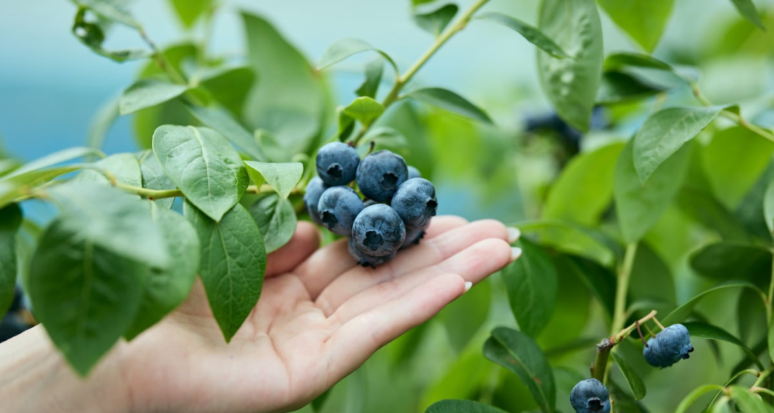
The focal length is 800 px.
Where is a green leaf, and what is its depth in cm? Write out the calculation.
Position in the image: (82, 292)
Edge pixels: (66, 215), (95, 362)
Size in the image = √((95 - 66)² + (362 - 215)²) = 150 px
Actual size ≈ 4.2 cm
Distance = focal length × actual size / size in the image = 800 × 4.2 / 150 = 22.4 cm
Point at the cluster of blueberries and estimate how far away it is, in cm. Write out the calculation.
Position in the image: (380, 204)
Edge pixels: (317, 171), (424, 231)
Size in the image = √((424 - 317)² + (231 - 171)²) = 123 px
Actual size ≈ 4.6 cm
Distance = focal length × actual size / size in the image = 800 × 4.6 / 123 = 29.9 cm
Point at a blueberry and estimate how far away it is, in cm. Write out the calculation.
Position in the image: (668, 346)
Edge pixels: (645, 360), (689, 334)
Size in the image = √((689 - 645)² + (360 - 334)²) = 51 px
Actual size ≈ 1.8 cm
Distance = focal length × actual size / size in the image = 800 × 1.8 / 51 = 28.2 cm
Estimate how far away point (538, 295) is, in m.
0.334
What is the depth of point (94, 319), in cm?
22.2
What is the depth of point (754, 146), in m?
0.373
